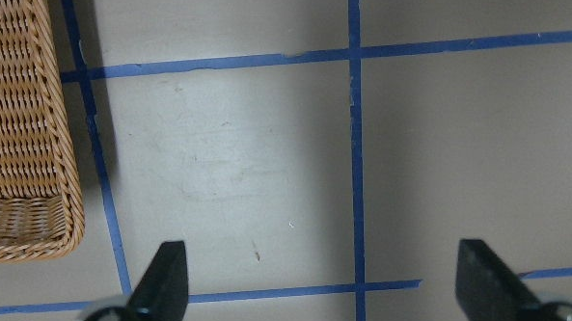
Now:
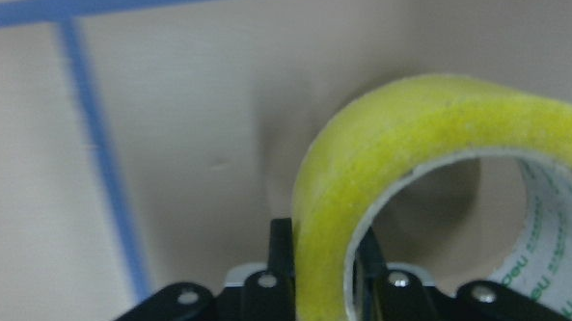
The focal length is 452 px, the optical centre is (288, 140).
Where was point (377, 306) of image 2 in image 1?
on the gripper
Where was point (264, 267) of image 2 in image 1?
on the gripper
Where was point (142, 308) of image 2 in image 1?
on the gripper
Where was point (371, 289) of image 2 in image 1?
on the gripper
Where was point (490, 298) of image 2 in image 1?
on the gripper
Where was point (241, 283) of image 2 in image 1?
on the gripper
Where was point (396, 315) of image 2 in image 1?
on the gripper
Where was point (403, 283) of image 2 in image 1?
on the gripper
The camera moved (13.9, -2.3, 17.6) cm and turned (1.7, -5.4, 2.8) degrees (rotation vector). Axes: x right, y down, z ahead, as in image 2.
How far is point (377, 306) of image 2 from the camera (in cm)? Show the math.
Match in image 1: it moves with the camera, so can't triangulate
Depth ≈ 10.9 cm
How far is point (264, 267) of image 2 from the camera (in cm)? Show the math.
Match in image 1: it moves with the camera, so can't triangulate
Depth ≈ 12.4 cm
